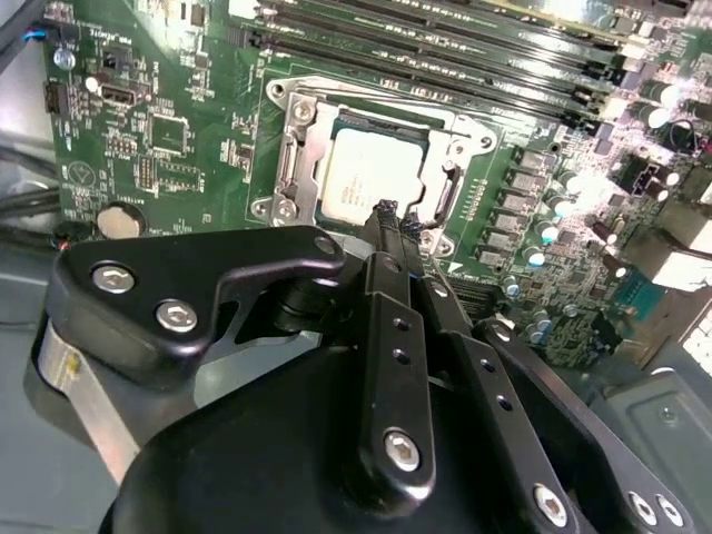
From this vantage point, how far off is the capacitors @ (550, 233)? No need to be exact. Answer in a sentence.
The photo places the capacitors @ (550, 233) at a depth of 21 cm.
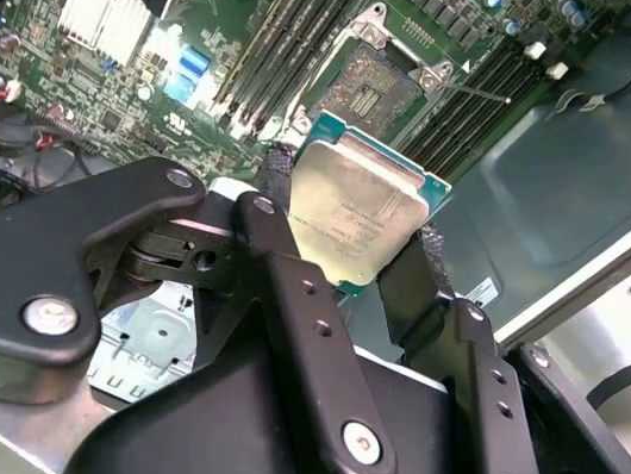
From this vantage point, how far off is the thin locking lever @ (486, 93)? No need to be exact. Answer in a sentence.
The photo places the thin locking lever @ (486, 93) at a depth of 31 cm.
